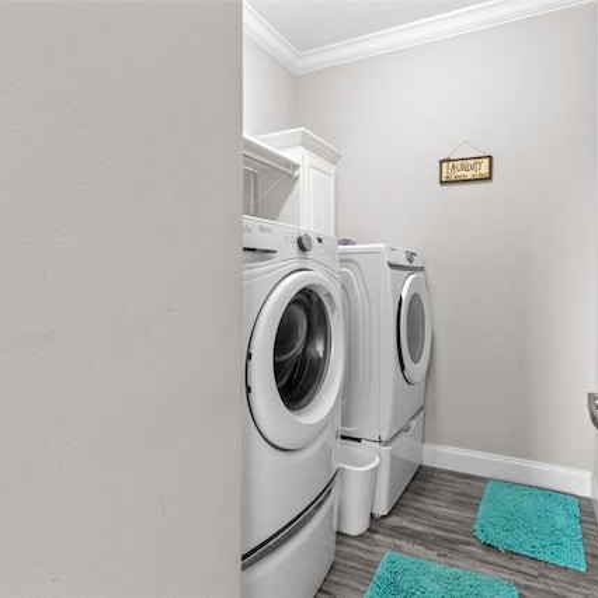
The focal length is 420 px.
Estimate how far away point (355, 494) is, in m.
1.732
